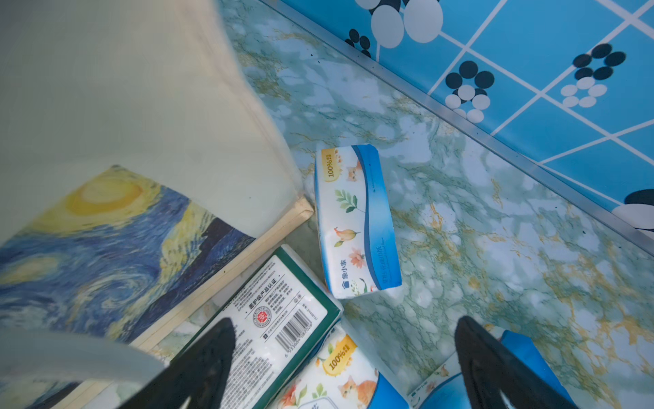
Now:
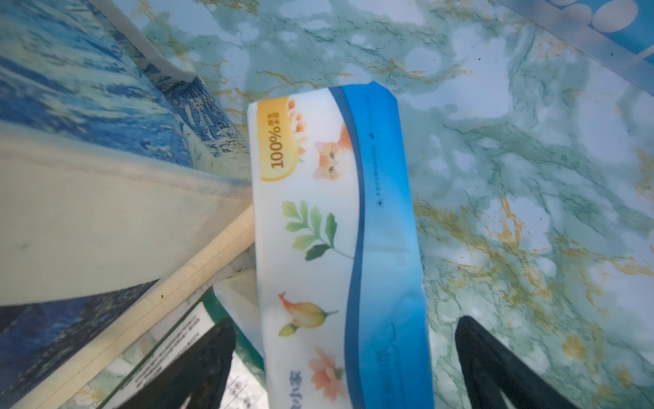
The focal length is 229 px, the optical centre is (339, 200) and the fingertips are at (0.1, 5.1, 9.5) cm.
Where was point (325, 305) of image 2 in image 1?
[355, 229]
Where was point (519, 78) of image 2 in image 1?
[433, 143]
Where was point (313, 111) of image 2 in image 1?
[345, 154]
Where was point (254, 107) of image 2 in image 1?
[320, 152]
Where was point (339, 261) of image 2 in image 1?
[359, 213]
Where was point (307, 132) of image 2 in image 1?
[342, 162]
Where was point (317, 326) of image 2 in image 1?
[352, 238]
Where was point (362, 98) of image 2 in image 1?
[365, 150]
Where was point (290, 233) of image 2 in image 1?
[338, 202]
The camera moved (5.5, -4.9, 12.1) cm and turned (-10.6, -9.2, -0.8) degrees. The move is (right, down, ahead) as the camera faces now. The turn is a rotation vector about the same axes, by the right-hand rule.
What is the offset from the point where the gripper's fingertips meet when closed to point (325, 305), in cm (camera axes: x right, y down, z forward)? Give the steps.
Same point in image 1: (355, 229)
Lens distortion: small
Without the rotation = (355, 229) rotated by (10.6, 9.2, 0.8) degrees = (392, 187)
Shift in y = 187 - 305 = -118 px
Pixels from centre = 187 - 200 = -13 px
Depth = (focal length * move down - pixels from centre * move ahead) / shift = (229 * (-4.9) - (-13) * 12.1) / (-118) = (-1122.1 - (-157.3)) / (-118) = -964.8 / (-118) = 8.2 cm
Right of the camera: about -0.5 cm
Down from the camera: about 3.5 cm
Offset = (right, down, depth) - fingertips = (-0.5, 3.5, 8.2) - (0.1, 5.1, 9.5) = (-0.6, -1.6, -1.3) cm
Between the fingers? no
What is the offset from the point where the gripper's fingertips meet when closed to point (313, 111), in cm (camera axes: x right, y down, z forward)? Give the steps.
Same point in image 1: (345, 154)
Lens distortion: small
Without the rotation = (345, 154) rotated by (10.6, 9.2, 0.8) degrees = (385, 107)
Shift in x = 385 - 313 = 72 px
Pixels from centre = 385 - 339 = 46 px
Depth = (focal length * move right - pixels from centre * move ahead) / shift = (229 * 5.5 - 46 * 12.1) / 72 = (1259.5 - 556.6) / 72 = 702.9 / 72 = 9.8 cm
Right of the camera: about -1.1 cm
Down from the camera: about -3.5 cm
Offset = (right, down, depth) - fingertips = (-1.1, -3.5, 9.8) - (0.1, 5.1, 9.5) = (-1.2, -8.6, 0.3) cm
Between the fingers? no
